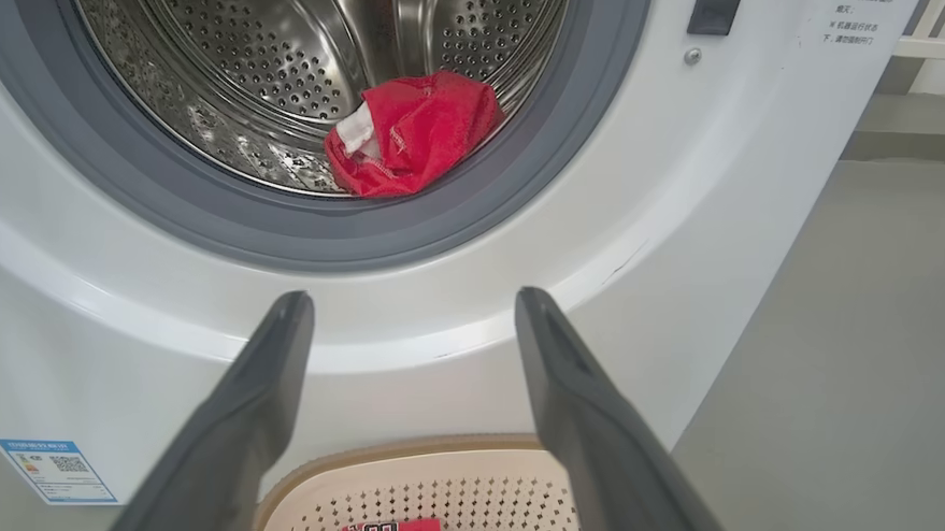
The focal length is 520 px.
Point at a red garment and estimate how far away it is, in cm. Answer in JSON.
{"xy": [414, 131], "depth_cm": 37.9}
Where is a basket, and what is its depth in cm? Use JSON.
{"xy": [414, 489], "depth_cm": 44.8}
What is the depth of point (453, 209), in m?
0.33
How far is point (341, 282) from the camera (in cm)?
36.2
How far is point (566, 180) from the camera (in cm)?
32.2
